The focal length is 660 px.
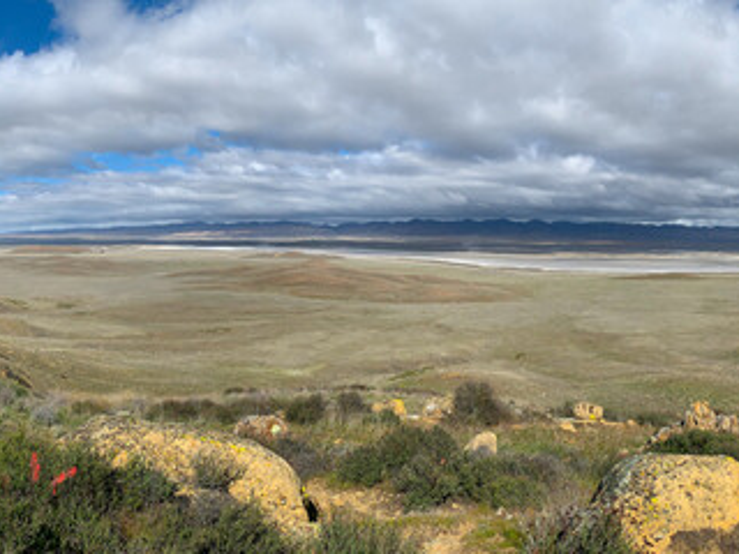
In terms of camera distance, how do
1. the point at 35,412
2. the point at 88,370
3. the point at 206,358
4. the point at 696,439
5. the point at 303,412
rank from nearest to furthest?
the point at 696,439, the point at 35,412, the point at 303,412, the point at 88,370, the point at 206,358

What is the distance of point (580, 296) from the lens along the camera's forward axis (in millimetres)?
75047

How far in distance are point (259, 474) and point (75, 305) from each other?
2433 inches

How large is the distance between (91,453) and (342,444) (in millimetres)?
6421

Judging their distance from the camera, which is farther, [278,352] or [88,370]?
[278,352]

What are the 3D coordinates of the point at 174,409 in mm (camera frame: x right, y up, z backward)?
(-4541, -3186, -16614)

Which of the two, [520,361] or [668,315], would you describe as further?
[668,315]

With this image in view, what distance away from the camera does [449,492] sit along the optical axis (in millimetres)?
7580

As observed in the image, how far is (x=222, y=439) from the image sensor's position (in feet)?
20.2

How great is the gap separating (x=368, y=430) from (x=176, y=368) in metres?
20.3

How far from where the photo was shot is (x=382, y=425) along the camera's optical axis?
13.3 m

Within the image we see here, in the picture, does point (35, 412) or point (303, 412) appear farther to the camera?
point (303, 412)

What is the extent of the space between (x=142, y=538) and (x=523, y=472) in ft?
17.4

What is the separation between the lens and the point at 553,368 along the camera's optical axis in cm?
3348

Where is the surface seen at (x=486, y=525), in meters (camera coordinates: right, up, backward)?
(1.21, -2.55, -6.61)

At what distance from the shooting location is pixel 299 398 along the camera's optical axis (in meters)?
17.5

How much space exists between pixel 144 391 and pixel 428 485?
19384 millimetres

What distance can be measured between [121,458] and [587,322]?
51.2 meters

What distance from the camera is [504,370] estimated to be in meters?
30.9

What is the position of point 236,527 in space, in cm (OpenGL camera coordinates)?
(-85, -166, -451)

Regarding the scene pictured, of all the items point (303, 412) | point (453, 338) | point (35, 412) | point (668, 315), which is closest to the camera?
point (35, 412)

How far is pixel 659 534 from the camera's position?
4.64 metres

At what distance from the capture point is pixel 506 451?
9.95 m
